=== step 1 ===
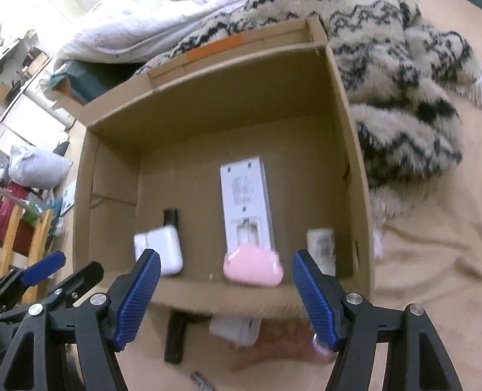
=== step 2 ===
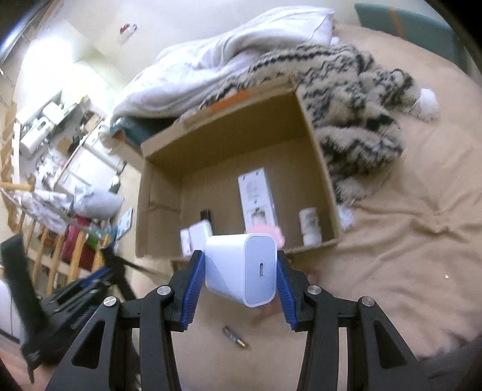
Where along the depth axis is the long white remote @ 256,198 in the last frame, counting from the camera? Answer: Somewhere near 0.271 meters.
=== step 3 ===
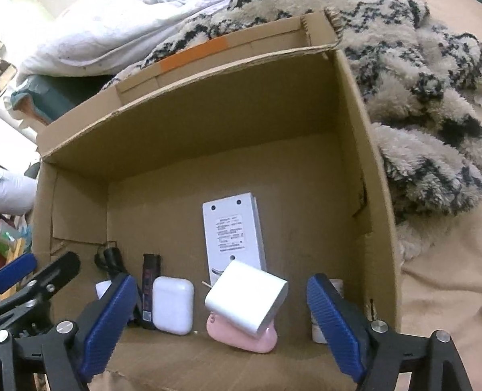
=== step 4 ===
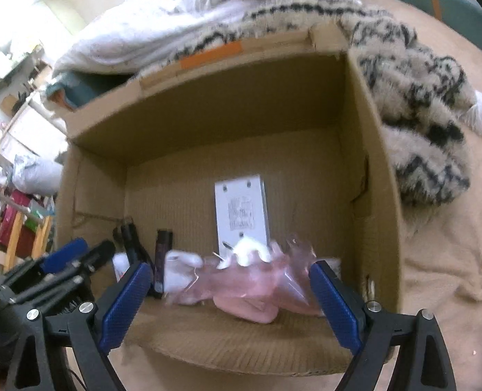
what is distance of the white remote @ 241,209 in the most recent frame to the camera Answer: Roughly 0.187 meters from the viewpoint.
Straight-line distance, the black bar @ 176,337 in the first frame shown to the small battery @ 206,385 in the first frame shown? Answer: Estimated: 0.065 meters.
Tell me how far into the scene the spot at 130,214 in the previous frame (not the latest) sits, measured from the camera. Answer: It's roughly 0.265 meters from the lens.
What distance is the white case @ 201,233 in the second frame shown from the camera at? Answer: The camera is 0.294 meters from the white case @ 201,233 in the second frame shown.
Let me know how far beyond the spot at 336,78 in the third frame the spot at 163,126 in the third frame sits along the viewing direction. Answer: 0.048 meters more distance.
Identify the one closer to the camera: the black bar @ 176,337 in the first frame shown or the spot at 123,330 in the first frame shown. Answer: It's the spot at 123,330 in the first frame shown.
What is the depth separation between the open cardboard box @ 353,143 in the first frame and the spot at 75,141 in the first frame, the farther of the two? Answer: 1.743 meters behind.
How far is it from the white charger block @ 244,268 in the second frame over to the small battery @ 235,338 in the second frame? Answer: approx 0.183 meters
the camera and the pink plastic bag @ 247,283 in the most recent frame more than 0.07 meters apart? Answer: Yes
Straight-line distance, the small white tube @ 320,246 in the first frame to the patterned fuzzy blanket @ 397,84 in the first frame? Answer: Best guess: 0.183 meters.
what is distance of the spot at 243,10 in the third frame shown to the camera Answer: Around 0.299 meters.
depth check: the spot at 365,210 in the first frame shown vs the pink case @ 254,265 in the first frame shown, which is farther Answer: The pink case @ 254,265 in the first frame shown is further away.
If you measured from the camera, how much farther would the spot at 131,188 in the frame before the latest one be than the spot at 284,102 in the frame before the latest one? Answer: Close to 0.104 meters.
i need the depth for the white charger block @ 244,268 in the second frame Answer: I'd estimate 0.096 meters.
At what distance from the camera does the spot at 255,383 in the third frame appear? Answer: Looks like 0.109 meters.
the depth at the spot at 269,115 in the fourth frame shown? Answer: That's 0.182 meters.
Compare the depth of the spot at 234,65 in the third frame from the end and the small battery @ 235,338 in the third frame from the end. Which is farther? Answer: The spot at 234,65 in the third frame from the end, by depth.
